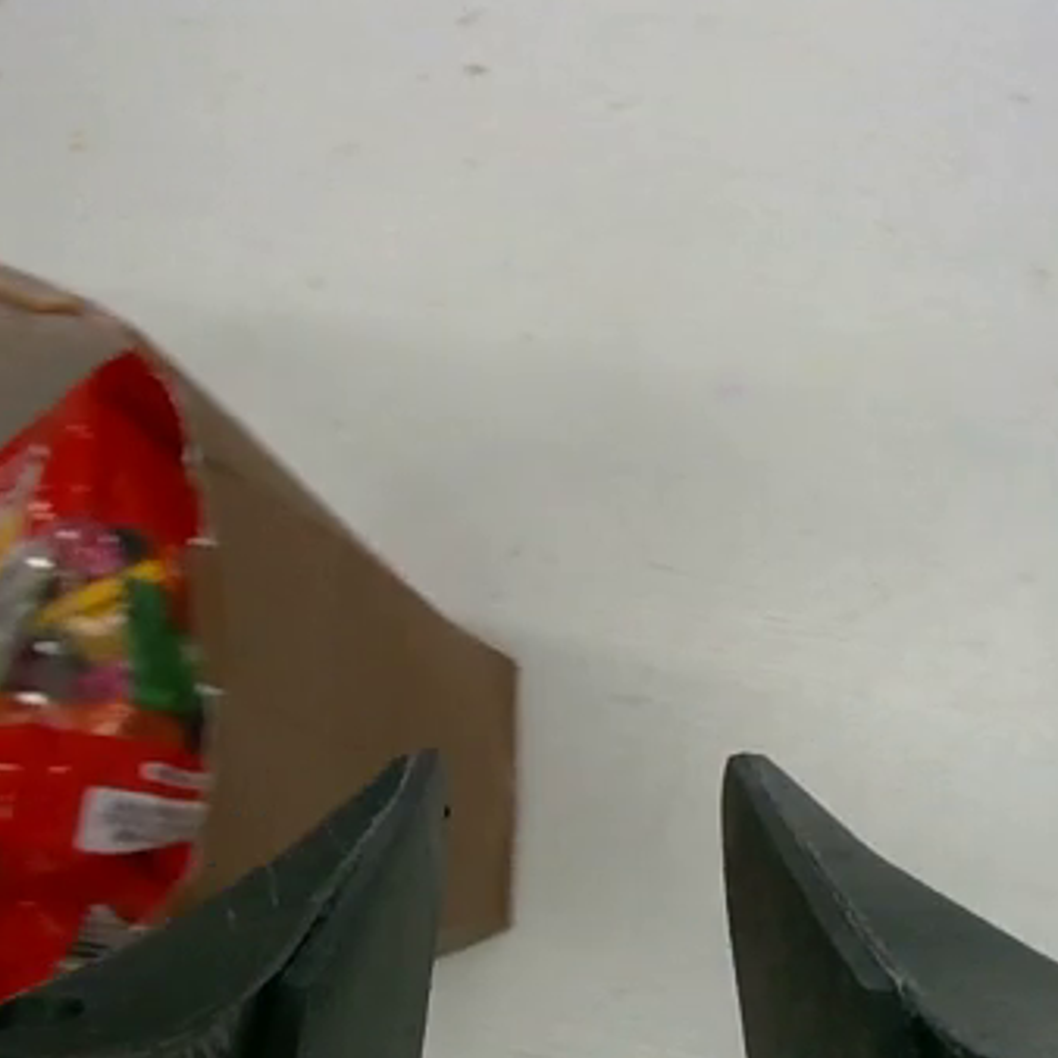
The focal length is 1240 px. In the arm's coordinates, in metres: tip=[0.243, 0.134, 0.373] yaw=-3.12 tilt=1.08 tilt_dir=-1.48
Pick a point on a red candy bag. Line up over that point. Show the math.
Red candy bag: pixel (26, 806)
Going straight down, the gripper lands at: (702, 856)
Gap right in the image ≈ -0.131 m
Gap up in the image ≈ 0.005 m
Image right, in the arm's axes = (cos(yaw), sin(yaw)) = (cos(-3.12), sin(-3.12)) = (-1.000, -0.022)
Image up, in the arm's axes = (-sin(yaw), cos(yaw)) = (0.022, -1.000)
Move = gap right × image right + gap up × image up = -0.131 × (-1.000, -0.022) + 0.005 × (0.022, -1.000) = (0.131, -0.002) m
New position = tip + move = (0.243, 0.134) + (0.131, -0.002) = (0.374, 0.132) m
Length of the move = √(0.131² + (-0.002)²) = 0.131 m
Lined up before moving (within 0.02 m)? 0.131 ≥ 0.02, so no
